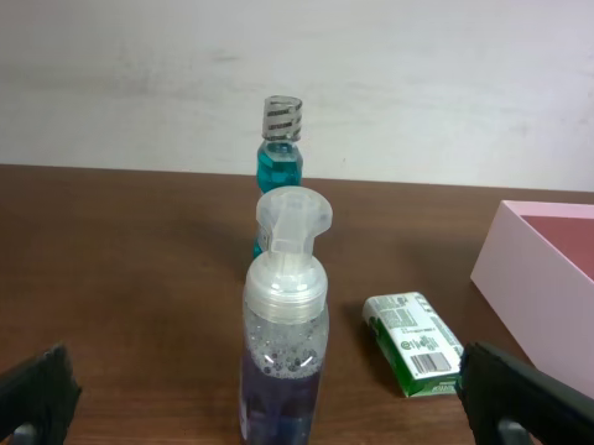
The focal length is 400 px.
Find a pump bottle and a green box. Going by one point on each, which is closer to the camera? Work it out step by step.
Pump bottle: pixel (284, 334), depth: about 18.0 cm
Green box: pixel (412, 343), depth: about 30.1 cm
Comparison: 18.0 < 30.1
Answer: pump bottle
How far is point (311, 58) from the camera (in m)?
0.550
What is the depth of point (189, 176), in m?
0.610
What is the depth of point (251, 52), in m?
0.544
